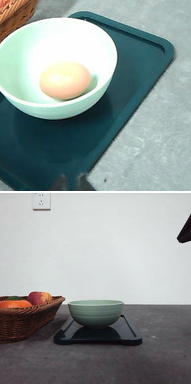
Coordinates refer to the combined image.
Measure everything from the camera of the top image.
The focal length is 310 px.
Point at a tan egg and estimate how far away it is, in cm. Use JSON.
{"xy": [64, 79], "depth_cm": 32.9}
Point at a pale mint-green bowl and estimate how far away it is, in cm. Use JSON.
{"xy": [16, 69], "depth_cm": 35.7}
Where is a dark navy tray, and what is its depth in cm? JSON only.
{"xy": [133, 77], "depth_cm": 38.2}
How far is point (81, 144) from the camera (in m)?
0.332
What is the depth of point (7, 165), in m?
0.325
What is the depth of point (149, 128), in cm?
34.2
